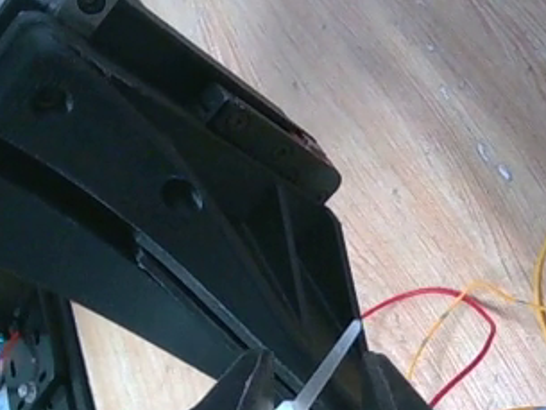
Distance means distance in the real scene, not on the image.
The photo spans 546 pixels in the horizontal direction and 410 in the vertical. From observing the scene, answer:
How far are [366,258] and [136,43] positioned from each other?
6.90 inches

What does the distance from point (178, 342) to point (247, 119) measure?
6.2cm

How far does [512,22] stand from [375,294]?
5.16 inches

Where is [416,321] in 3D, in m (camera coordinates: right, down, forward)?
(0.061, 0.050, 0.292)

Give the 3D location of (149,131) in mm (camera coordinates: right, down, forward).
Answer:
(-26, -15, 158)

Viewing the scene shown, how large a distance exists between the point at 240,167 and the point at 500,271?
131mm

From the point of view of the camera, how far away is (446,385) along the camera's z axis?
27.2cm

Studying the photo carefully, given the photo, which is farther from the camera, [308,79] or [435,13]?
[308,79]

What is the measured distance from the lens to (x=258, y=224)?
0.193 meters

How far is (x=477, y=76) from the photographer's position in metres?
0.305

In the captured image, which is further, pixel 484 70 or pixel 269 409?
pixel 484 70

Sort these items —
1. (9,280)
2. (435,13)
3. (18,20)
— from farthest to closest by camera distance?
1. (9,280)
2. (435,13)
3. (18,20)

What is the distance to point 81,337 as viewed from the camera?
1.642ft

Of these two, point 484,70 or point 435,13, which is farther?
point 435,13

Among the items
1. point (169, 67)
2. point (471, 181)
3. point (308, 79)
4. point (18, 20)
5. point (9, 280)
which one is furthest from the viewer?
point (9, 280)

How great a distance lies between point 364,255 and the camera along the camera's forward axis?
32.5 centimetres

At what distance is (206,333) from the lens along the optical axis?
0.541 feet

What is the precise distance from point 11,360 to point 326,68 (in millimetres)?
339

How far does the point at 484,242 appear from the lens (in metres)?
0.278

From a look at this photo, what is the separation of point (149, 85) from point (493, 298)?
15.8 centimetres

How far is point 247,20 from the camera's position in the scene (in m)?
0.450

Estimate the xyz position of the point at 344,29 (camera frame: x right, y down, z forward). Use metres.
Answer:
(0.039, -0.091, 0.380)

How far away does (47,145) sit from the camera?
0.509ft
